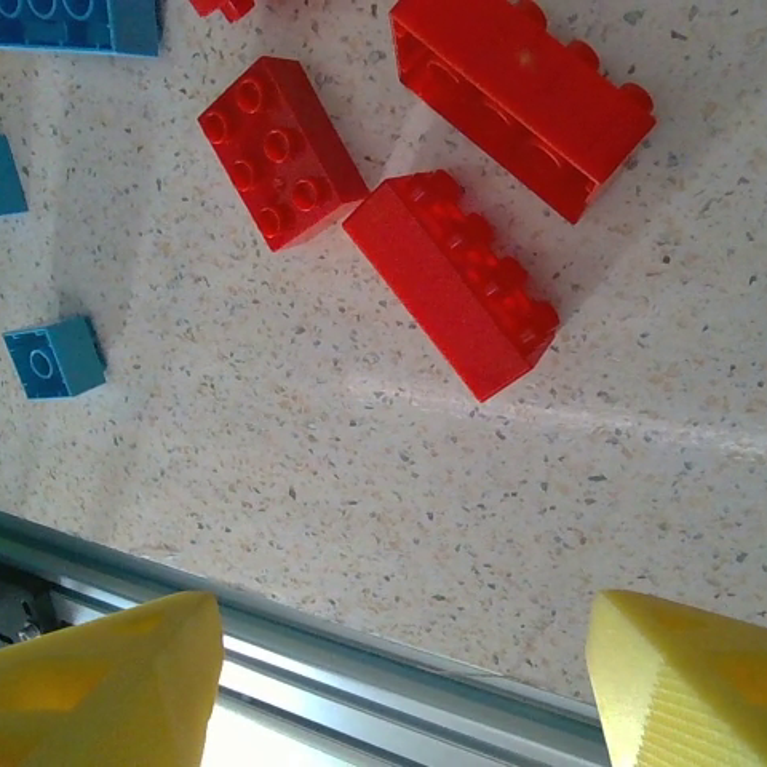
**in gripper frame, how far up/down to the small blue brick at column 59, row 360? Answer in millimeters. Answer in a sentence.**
In the tool frame, the vertical correction needed to align with the small blue brick at column 59, row 360 is 32 millimeters down.

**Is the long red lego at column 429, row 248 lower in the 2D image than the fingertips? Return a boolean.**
False.

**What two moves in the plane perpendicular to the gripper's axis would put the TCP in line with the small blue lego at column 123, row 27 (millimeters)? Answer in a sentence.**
To center the small blue lego at column 123, row 27 on the tool axis, the gripper moves 86 millimeters left and 88 millimeters up.

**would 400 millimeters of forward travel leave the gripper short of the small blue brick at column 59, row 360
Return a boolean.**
false

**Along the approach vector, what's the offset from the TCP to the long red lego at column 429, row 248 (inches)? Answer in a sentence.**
Projected onto the approach axis, the distance from the fingertips to the long red lego at column 429, row 248 comes to 3.8 inches.

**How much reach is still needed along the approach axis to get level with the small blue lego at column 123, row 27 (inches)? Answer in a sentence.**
The forward distance from the fingertips along the approach axis to the small blue lego at column 123, row 27 is 6.1 inches.

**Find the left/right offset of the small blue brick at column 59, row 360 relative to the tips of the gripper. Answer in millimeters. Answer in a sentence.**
The TCP must translate sideways to align with the small blue brick at column 59, row 360, by 142 millimeters left.

